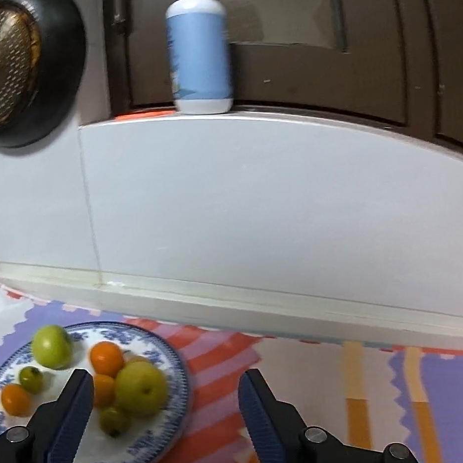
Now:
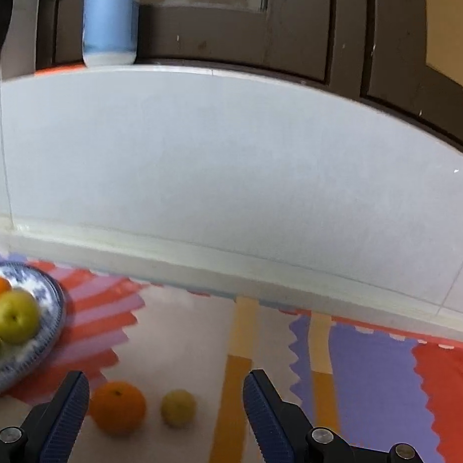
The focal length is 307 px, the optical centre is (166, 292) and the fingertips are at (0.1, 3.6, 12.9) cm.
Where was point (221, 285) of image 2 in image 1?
[328, 332]
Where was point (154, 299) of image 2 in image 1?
[270, 352]
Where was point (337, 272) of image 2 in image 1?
[419, 306]
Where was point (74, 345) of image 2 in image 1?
[205, 408]
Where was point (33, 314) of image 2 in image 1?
[162, 384]
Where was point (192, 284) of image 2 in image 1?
[299, 333]
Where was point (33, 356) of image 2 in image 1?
[171, 428]
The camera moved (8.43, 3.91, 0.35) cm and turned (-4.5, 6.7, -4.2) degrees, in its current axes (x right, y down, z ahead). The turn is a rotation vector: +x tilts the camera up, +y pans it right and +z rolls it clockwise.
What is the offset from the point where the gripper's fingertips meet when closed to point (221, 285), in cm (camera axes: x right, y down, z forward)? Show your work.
Same point in image 1: (328, 332)
Lens distortion: too large to triangulate
Depth by eye ≈ 33.1 cm
Right of the camera ≈ 6.1 cm
Down from the camera ≈ -0.7 cm
From the fingertips = (right, down, depth) − fingertips = (6.1, -0.7, 33.1) − (0.1, 3.6, 12.9) = (6.0, -4.3, 20.2) cm
Would the fingertips close on that exact spot? no
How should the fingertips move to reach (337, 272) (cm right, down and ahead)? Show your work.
Same point in image 1: (419, 306)
Lens distortion: too large to triangulate
Depth by eye ≈ 30.0 cm
Right of the camera ≈ 18.8 cm
Down from the camera ≈ -2.2 cm
From the fingertips = (right, down, depth) − fingertips = (18.8, -2.2, 30.0) − (0.1, 3.6, 12.9) = (18.7, -5.8, 17.1) cm
Would the fingertips close on that exact spot? no
